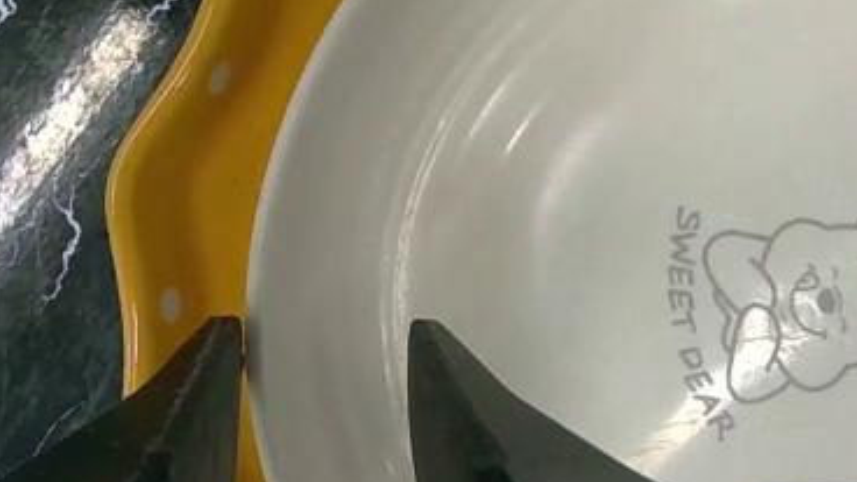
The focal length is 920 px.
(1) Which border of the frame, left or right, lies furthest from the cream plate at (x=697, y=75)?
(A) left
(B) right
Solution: (A) left
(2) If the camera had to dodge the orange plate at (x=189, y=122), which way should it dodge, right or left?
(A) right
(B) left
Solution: (A) right
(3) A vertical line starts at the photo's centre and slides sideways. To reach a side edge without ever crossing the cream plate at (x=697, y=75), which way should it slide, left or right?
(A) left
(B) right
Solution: (A) left
